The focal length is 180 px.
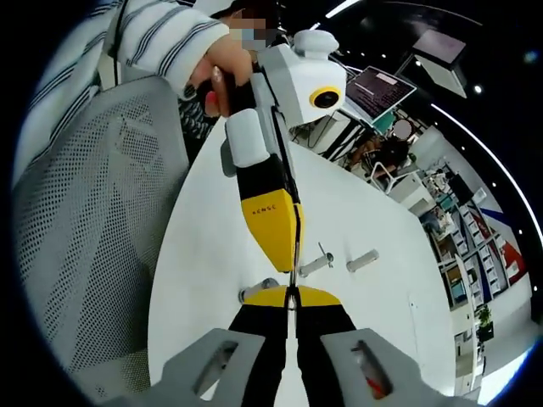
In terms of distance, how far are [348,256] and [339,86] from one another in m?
0.309

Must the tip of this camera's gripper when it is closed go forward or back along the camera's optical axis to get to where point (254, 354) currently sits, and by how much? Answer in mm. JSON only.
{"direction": "back", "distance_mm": 83}

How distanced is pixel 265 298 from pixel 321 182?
1.317ft

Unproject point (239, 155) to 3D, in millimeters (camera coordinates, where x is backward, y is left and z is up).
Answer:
(-95, 24, 29)

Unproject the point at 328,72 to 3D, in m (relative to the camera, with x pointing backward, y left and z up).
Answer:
(-0.104, -0.034, 0.101)

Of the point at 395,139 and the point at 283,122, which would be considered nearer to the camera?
the point at 283,122

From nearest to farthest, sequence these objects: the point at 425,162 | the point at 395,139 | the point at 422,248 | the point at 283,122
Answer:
the point at 283,122 → the point at 422,248 → the point at 395,139 → the point at 425,162

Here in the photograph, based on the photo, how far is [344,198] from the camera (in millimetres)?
470

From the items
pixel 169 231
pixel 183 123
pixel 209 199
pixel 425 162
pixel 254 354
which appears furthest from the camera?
pixel 425 162

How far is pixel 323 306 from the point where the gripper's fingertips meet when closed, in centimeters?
4.9

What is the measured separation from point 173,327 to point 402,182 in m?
3.706

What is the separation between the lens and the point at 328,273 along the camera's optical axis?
28.6 centimetres

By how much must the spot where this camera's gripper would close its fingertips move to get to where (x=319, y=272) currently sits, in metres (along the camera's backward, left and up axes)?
(-0.152, -0.056, -0.045)

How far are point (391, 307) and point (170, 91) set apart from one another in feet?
1.901

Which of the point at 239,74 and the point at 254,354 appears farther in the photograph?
the point at 239,74

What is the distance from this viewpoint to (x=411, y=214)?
2.762 feet

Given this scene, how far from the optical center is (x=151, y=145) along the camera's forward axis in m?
0.174

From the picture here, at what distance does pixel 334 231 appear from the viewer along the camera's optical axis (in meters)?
0.362

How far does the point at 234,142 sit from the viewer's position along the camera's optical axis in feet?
0.308

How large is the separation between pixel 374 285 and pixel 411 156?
409.2 cm

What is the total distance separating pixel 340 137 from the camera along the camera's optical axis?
0.785 meters

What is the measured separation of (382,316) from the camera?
283 mm

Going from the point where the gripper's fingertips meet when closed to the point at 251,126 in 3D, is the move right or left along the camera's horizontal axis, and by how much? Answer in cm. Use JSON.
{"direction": "left", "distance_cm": 2.1}

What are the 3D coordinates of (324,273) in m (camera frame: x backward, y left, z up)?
(-0.282, -0.070, -0.110)

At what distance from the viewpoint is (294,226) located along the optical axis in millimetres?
102

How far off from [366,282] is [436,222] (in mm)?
4086

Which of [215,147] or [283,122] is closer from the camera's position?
[283,122]
